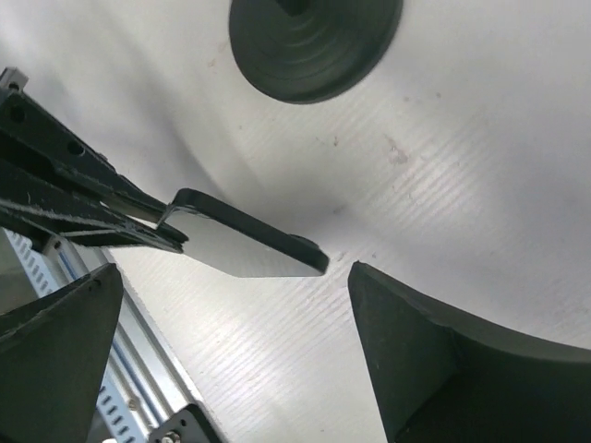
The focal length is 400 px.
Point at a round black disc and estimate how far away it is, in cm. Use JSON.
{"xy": [308, 43], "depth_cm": 24.1}
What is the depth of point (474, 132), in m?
0.21
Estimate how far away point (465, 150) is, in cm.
21.5
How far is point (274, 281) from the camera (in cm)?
28.2
